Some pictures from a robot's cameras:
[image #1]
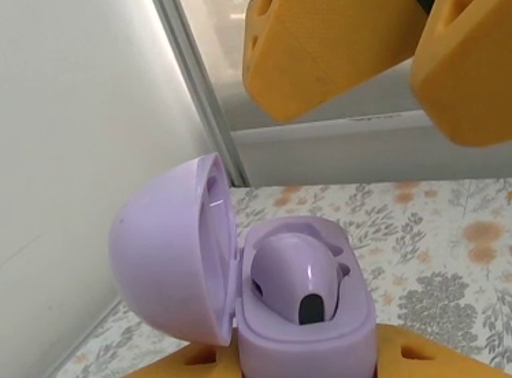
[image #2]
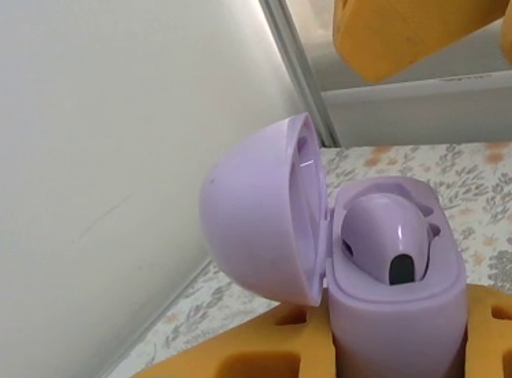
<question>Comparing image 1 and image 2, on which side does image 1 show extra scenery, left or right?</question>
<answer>Right.</answer>
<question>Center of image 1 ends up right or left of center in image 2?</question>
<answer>Right.</answer>
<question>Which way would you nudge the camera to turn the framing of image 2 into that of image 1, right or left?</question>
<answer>Right.</answer>
